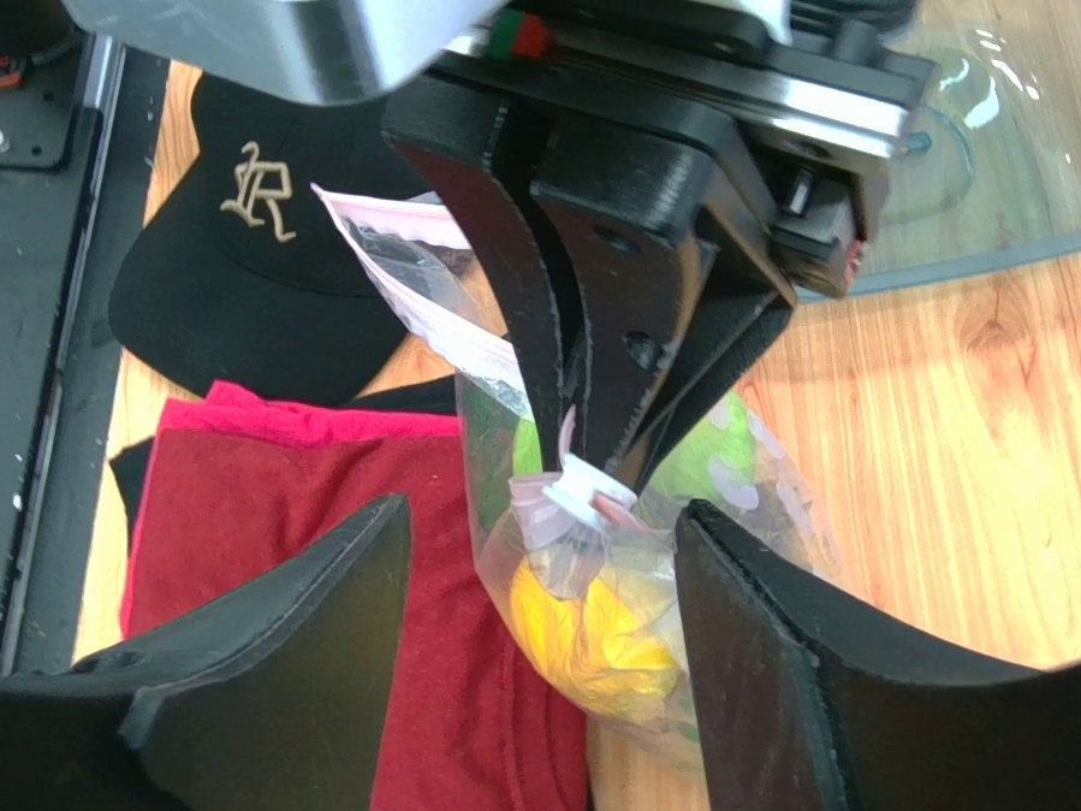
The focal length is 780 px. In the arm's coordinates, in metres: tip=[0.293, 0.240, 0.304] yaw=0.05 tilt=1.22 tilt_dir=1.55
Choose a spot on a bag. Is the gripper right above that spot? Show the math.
Bag: pixel (572, 561)
Spot straight below the gripper: (459, 630)
Offset right in the picture ≈ 0.013 m
Offset up in the picture ≈ -0.004 m
Picture right, in the arm's axes = (cos(yaw), sin(yaw)) = (cos(0.05), sin(0.05)) = (0.999, 0.050)
Picture up, in the arm's axes = (-sin(yaw), cos(yaw)) = (-0.050, 0.999)
Move = offset right · picture right + offset up · picture up = 0.013 · (0.999, 0.050) + (-0.004) · (-0.050, 0.999) = (0.013, -0.003) m
Target = tip + move = (0.293, 0.240) + (0.013, -0.003) = (0.306, 0.237) m
Length of the move = √(0.013² + (-0.003)²) = 0.013 m
Lined up (within 0.02 m)? 0.013 < 0.02, so yes
